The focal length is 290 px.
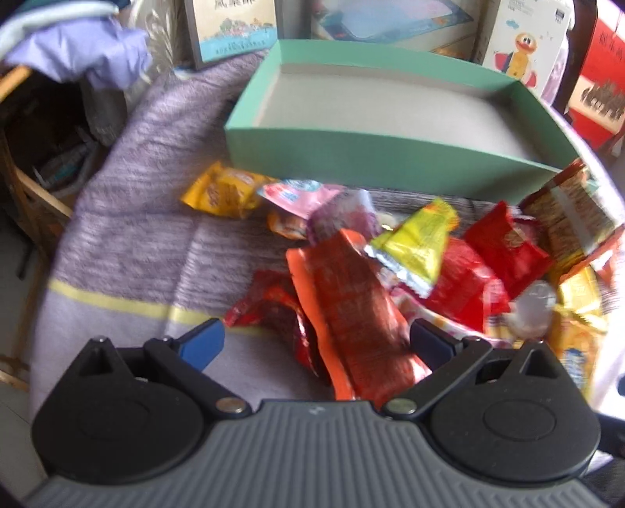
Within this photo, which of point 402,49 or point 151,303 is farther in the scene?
point 402,49

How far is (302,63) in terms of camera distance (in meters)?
0.36

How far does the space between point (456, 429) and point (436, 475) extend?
0.045 ft

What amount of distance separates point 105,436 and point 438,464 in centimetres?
6.7

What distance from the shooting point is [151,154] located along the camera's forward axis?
0.26 metres

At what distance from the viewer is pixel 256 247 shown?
0.702 ft

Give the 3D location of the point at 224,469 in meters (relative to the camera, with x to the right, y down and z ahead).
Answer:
(-0.017, 0.040, 0.040)

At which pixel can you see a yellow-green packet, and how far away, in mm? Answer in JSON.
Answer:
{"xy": [418, 242], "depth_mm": 156}

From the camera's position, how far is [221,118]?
293 millimetres

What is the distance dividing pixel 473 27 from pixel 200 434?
24.85 inches

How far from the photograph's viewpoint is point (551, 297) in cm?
16.7

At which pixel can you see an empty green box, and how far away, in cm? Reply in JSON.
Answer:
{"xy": [352, 151], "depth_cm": 21.8}

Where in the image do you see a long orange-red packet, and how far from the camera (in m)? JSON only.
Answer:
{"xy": [359, 313], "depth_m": 0.155}

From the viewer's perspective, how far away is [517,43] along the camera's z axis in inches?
12.09

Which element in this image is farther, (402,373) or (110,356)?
(402,373)

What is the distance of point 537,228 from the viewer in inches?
7.71

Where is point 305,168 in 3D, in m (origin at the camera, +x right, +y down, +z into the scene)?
(-0.008, -0.069, 0.238)

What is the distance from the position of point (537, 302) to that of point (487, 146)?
20.5 centimetres

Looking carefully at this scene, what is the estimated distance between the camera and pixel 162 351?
8.0 cm

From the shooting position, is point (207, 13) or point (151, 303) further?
point (207, 13)
